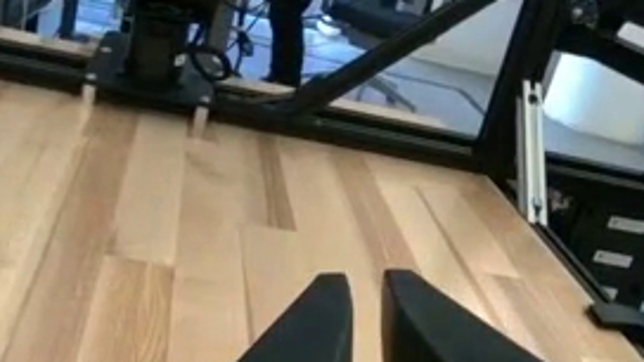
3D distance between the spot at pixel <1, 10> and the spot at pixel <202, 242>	1.735 m
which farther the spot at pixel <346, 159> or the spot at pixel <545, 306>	The spot at pixel <346, 159>
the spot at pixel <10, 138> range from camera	0.602 m
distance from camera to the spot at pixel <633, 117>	4.377 m
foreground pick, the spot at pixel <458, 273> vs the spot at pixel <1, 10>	The spot at pixel <458, 273>
